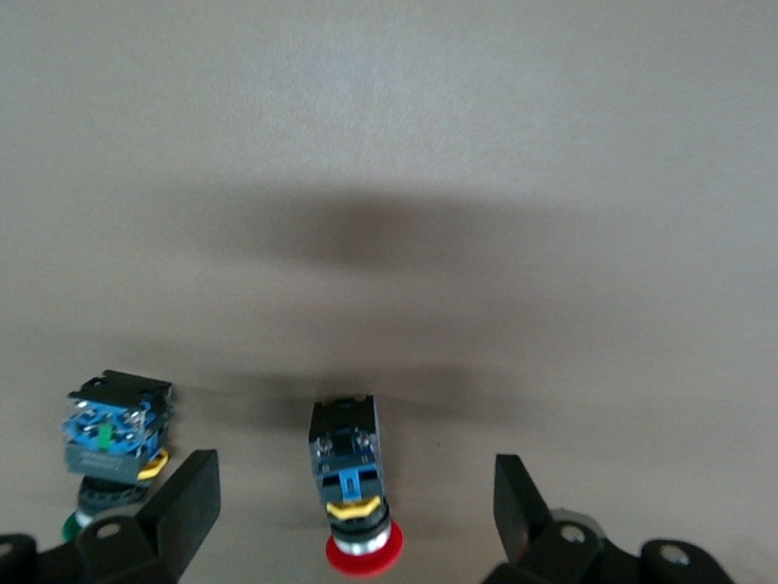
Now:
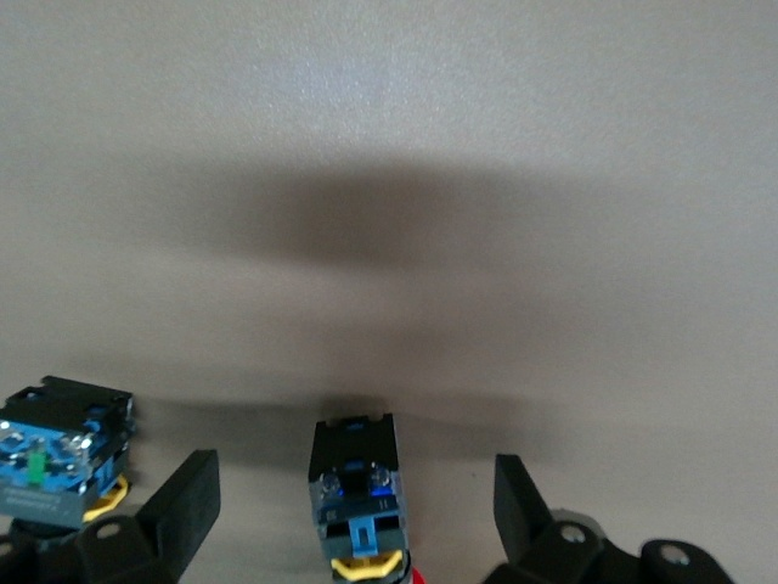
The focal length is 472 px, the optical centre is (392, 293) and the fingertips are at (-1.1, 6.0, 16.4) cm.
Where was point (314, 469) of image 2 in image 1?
[313, 434]
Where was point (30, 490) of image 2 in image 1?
[100, 454]
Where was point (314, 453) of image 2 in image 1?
[313, 422]
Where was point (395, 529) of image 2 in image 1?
[374, 479]
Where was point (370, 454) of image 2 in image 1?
[355, 422]
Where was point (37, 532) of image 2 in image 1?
[103, 487]
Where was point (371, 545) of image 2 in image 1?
[356, 492]
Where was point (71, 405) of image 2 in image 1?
[128, 390]
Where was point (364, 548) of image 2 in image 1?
[351, 494]
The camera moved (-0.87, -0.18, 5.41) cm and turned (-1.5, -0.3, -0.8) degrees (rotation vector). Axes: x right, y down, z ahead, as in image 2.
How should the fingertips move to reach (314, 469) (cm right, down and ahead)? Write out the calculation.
In image 1: (313, 434)
Lens distortion: small
Without the rotation = (313, 434) rotated by (1.5, 0.3, 0.8) degrees = (314, 419)
Parallax in y = 419 − 469 = -50 px
Pixels from centre = 419 − 293 = 126 px
Depth = (focal length × move down − pixels from centre × move ahead) / parallax = (472 × (-0.18) − 126 × 5.41) / (-50) = (-84.96 − 681.66) / (-50) = -766.62 / (-50) = 15.3 cm
Right of the camera = (x − centre x) × depth / focal length = (314 − 392) × 15.3 / 472 = -2.5 cm
Down from the camera = (y − centre y) × depth / focal length = (469 − 293) × 15.3 / 472 = 5.7 cm
Offset = (right, down, depth) − fingertips = (-2.5, 5.7, 15.3) − (-1.1, 6.0, 16.4) = (-1.4, -0.3, -1.1) cm
Between the fingers? yes
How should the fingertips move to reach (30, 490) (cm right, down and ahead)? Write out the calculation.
In image 1: (100, 454)
Lens distortion: small
Without the rotation = (100, 454) rotated by (1.5, 0.3, 0.8) degrees = (104, 436)
Parallax in x = 104 − 30 = 74 px
Pixels from centre = 104 − 392 = -288 px
Depth = (focal length × move right − pixels from centre × move ahead) / parallax = (472 × (-0.87) − (-288) × 5.41) / 74 = (-410.64 − (-1558.08)) / 74 = 1147.44 / 74 = 15.5 cm
Right of the camera = (x − centre x) × depth / focal length = (30 − 392) × 15.5 / 472 = -11.9 cm
Down from the camera = (y − centre y) × depth / focal length = (490 − 293) × 15.5 / 472 = 6.5 cm
Offset = (right, down, depth) − fingertips = (-11.9, 6.5, 15.5) − (-1.1, 6.0, 16.4) = (-10.8, 0.5, -0.9) cm
Between the fingers? no
